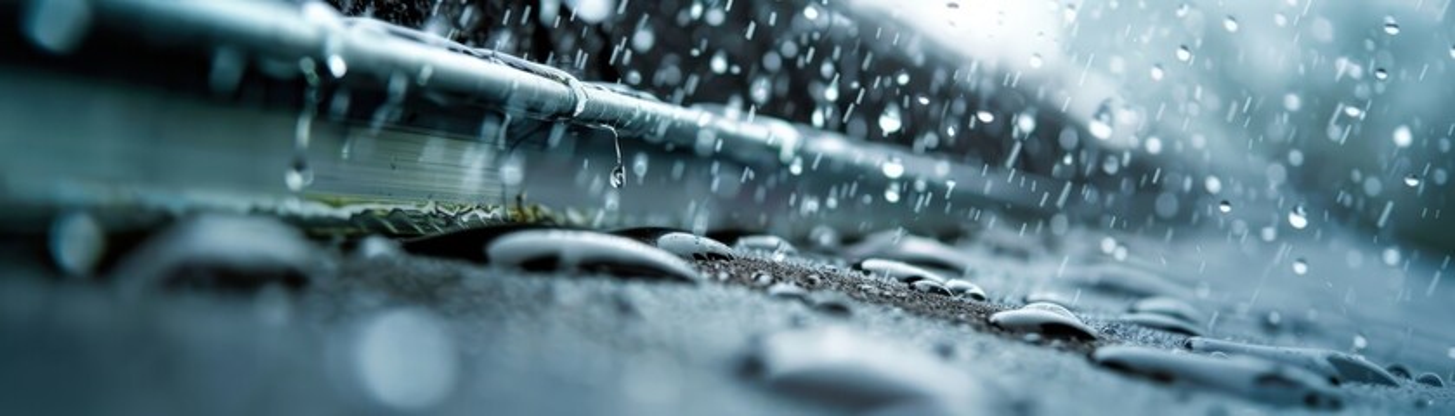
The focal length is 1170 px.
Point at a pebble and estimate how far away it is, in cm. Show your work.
Location: (1304, 361)
Edges: (1188, 338), (1396, 380)
Size in the image = sqrt((1396 - 1188)**2 + (380 - 338)**2) = 212 px
Physical size ~ 4.5 cm
Depth = focal length * physical size / size in the image = 1170 * 4.5 / 212 = 24.8 cm
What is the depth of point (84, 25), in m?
0.17
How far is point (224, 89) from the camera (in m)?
0.19
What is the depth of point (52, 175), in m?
0.17
